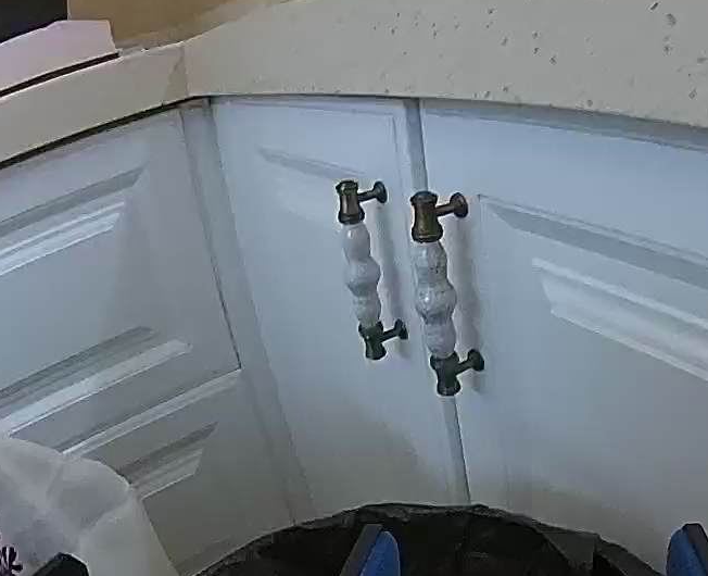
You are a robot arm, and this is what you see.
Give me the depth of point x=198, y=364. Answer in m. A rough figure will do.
Maybe 0.77 meters.

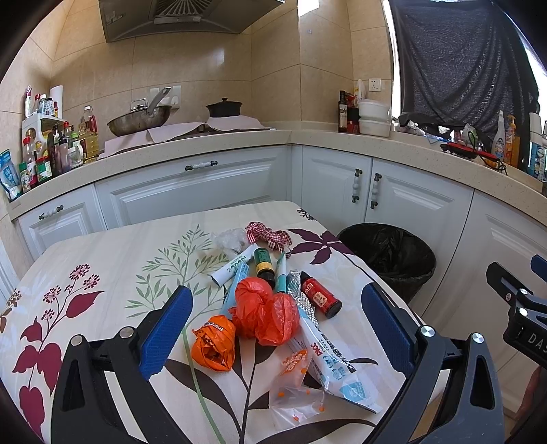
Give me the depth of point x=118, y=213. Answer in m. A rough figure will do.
Maybe 0.57 meters.

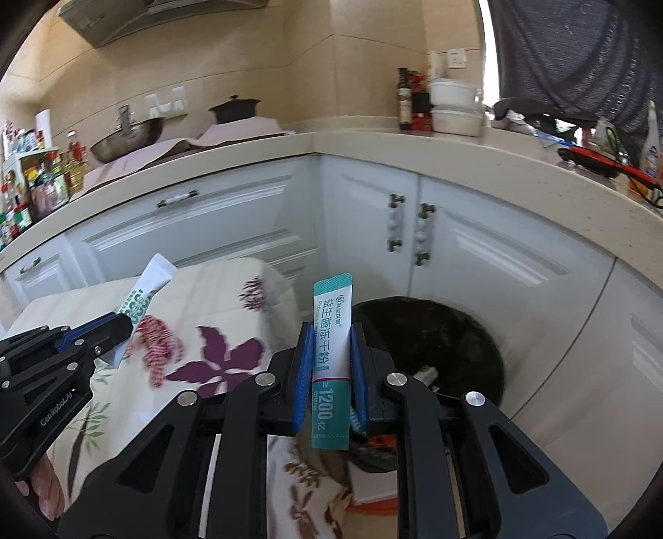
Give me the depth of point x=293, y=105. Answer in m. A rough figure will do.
Maybe 1.01 meters.

